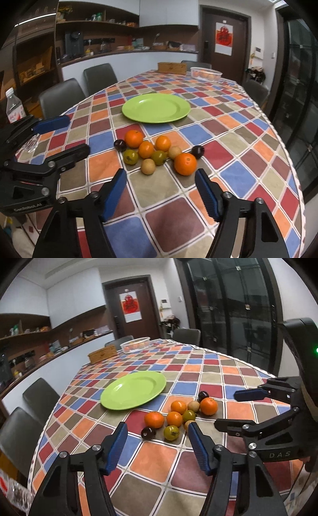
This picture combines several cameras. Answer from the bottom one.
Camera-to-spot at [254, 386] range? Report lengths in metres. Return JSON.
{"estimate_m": 0.29}

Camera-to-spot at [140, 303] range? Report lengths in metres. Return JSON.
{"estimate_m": 2.02}

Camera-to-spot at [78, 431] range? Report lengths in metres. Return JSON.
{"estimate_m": 0.28}

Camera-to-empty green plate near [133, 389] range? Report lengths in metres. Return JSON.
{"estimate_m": 0.40}

